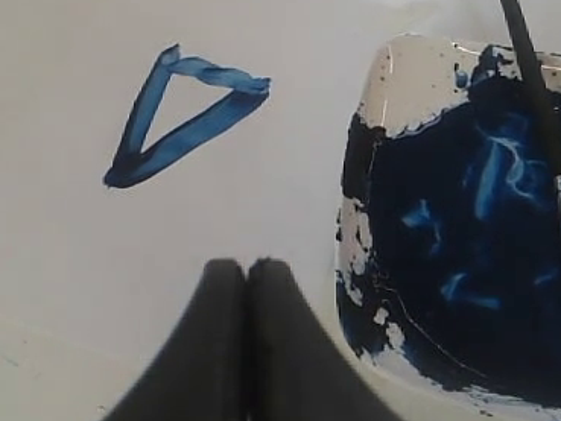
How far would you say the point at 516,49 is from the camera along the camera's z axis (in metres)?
0.488

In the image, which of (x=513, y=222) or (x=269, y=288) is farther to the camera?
(x=513, y=222)

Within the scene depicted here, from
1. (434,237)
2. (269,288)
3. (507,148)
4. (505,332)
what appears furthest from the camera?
(507,148)

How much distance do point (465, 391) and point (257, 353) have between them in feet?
1.008

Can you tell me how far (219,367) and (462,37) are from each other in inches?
18.71

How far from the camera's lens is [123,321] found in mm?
403

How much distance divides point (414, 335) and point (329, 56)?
0.667 ft

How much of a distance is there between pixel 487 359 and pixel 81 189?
24.3cm

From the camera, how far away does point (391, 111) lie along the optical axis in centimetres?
46.4

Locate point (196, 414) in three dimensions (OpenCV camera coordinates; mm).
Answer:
(-8, 20, 77)

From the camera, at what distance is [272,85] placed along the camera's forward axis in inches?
19.32

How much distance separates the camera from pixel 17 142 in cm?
46.3

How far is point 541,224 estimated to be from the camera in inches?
17.10

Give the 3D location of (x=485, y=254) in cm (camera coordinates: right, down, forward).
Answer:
(11.1, 2.3, 42.3)

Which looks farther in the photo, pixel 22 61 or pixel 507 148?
pixel 22 61

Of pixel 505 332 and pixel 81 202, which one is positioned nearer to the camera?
pixel 505 332

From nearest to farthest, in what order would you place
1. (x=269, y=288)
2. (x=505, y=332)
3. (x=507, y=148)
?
(x=269, y=288) < (x=505, y=332) < (x=507, y=148)

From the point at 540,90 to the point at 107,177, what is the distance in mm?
275

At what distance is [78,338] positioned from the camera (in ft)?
1.305

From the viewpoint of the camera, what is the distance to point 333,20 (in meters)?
0.527

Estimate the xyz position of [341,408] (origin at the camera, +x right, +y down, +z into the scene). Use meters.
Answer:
(0.006, 0.020, 0.080)

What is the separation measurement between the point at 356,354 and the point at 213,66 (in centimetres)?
22.5

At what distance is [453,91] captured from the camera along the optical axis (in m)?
0.478
